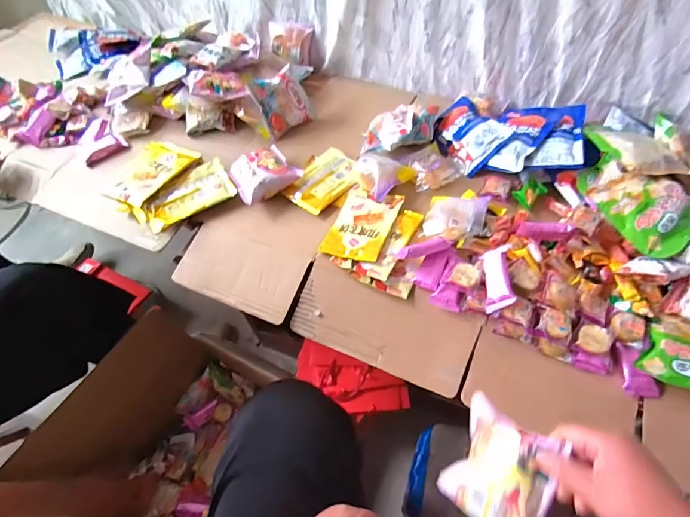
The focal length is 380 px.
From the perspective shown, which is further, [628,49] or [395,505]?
[395,505]

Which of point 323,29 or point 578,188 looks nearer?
point 578,188

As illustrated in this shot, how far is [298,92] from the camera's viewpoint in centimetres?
81.6

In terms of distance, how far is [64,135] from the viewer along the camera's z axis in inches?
33.60

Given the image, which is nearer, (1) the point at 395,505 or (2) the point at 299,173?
(2) the point at 299,173

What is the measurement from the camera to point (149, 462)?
81.7 cm

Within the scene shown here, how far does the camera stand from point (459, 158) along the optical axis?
74.1 centimetres

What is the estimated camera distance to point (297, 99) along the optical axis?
2.644ft

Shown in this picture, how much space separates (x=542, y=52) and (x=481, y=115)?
15.6cm

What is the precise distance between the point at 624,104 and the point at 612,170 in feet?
0.58

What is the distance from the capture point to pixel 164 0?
1027 millimetres

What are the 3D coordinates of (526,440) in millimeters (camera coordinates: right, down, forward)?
(175, 175, 364)

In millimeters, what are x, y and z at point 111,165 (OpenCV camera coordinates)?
(-472, -189, 802)

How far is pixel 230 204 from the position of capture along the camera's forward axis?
0.70 m

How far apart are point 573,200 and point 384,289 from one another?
0.39m

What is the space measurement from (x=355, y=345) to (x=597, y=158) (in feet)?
1.82

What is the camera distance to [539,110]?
76.7 centimetres

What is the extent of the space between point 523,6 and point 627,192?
0.38 meters

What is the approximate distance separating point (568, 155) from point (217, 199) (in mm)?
636

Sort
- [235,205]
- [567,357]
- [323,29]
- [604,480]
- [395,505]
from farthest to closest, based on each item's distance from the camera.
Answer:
1. [323,29]
2. [395,505]
3. [235,205]
4. [567,357]
5. [604,480]

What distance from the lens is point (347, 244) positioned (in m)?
0.64

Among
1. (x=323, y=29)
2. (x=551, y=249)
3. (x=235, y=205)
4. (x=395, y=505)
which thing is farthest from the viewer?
(x=323, y=29)

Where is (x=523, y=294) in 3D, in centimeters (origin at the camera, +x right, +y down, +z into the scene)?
(26.1, 5.2, 54.7)
